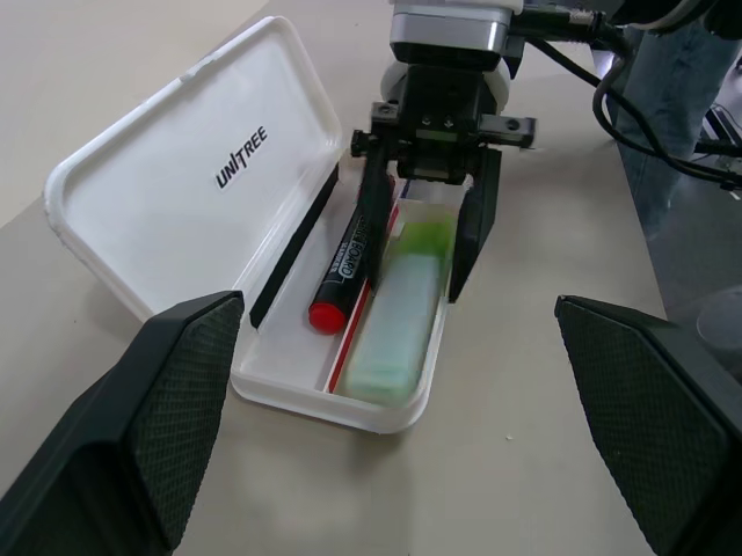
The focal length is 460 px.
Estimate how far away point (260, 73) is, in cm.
23.8
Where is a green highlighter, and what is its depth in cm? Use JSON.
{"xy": [383, 373], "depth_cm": 18.7}
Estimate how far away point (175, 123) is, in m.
0.192
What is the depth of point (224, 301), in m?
0.094
